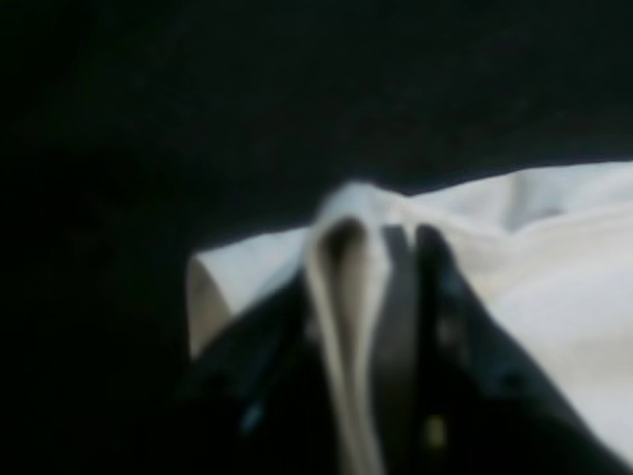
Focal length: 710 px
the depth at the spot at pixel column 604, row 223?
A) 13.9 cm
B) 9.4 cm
A

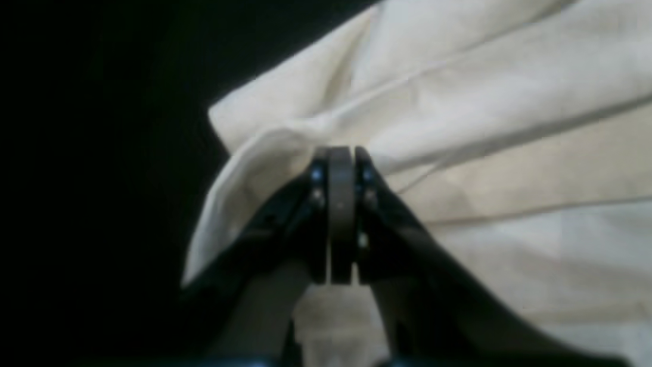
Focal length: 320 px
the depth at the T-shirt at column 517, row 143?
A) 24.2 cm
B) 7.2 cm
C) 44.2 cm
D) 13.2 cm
D

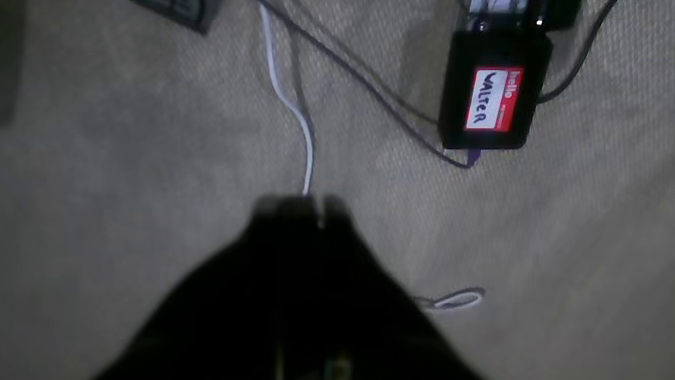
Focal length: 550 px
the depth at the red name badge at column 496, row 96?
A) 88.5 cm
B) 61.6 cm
B

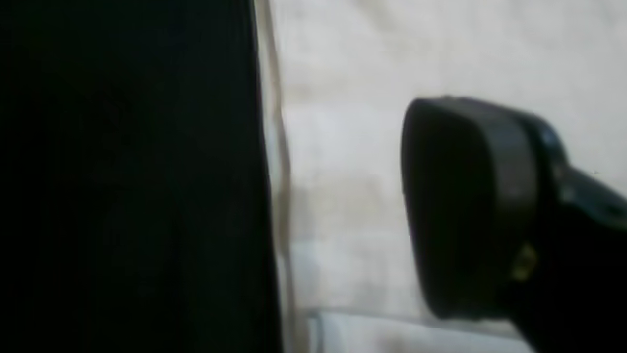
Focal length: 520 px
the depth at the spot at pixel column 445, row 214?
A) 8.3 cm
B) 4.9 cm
A

